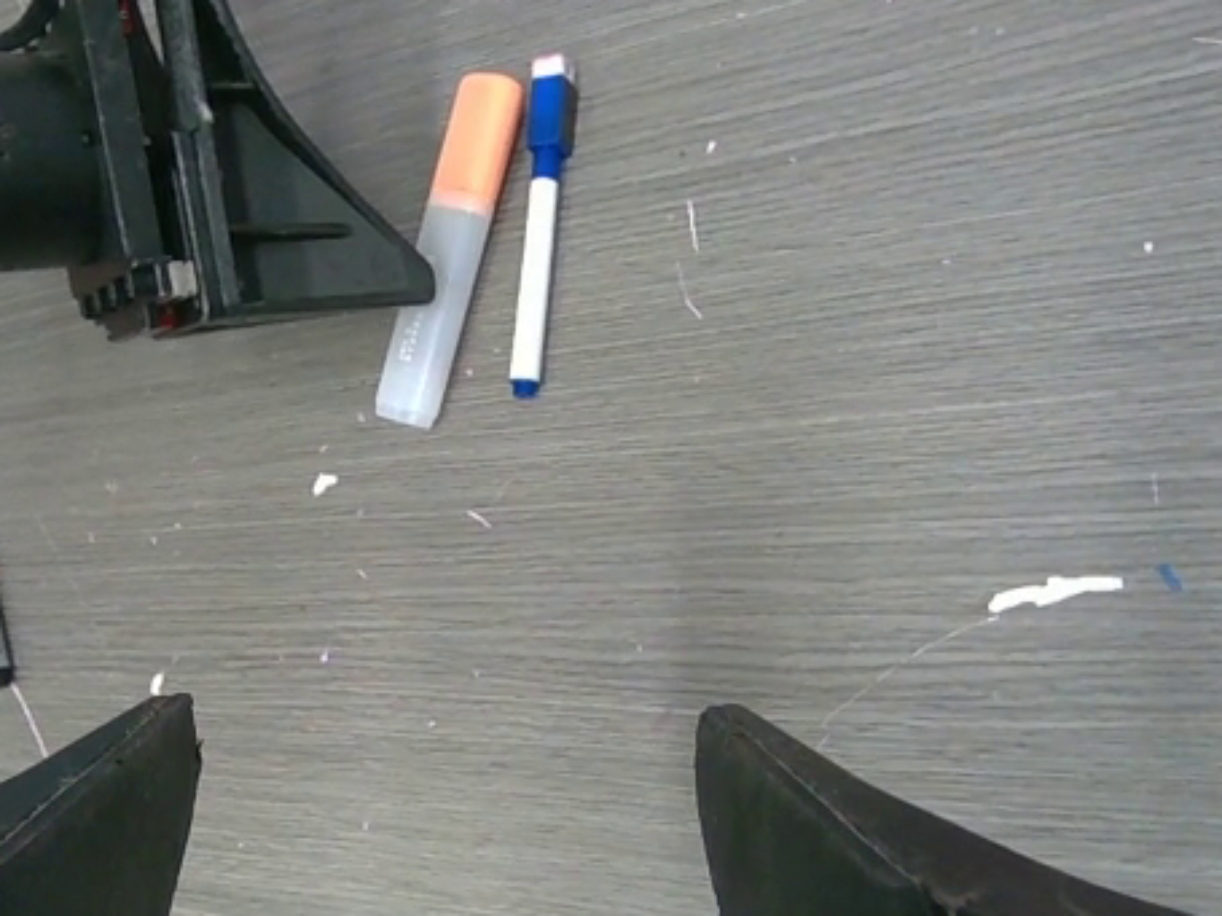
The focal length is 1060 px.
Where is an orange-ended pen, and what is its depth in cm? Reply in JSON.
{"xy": [487, 100], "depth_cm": 34.2}
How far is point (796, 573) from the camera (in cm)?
30.5
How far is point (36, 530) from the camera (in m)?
0.451
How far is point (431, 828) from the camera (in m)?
0.354
